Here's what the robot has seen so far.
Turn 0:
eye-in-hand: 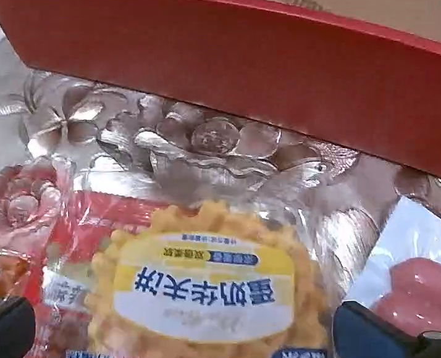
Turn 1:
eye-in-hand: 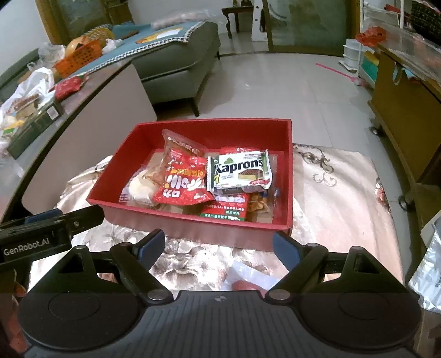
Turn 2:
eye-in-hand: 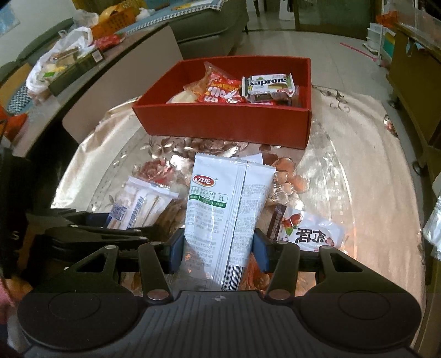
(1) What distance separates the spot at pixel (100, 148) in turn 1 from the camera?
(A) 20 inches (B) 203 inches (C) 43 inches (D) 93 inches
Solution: A
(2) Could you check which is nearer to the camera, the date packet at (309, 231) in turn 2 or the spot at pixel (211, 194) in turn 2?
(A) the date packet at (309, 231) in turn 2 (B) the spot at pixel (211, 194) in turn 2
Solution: B
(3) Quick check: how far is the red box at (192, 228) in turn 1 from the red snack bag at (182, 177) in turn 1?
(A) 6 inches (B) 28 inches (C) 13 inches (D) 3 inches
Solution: D
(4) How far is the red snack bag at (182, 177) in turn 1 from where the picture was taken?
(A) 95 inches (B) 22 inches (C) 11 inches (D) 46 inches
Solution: C
